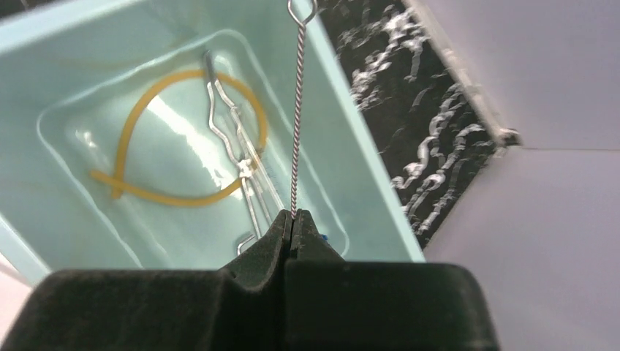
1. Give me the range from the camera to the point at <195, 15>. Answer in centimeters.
22.7 centimeters
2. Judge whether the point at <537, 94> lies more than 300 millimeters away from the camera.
yes
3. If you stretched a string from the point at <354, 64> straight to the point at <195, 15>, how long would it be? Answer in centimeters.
20.6 centimeters
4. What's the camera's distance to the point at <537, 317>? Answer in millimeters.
335 millimeters
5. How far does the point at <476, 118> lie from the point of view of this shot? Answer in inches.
18.5 inches
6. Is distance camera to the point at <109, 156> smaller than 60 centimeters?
yes
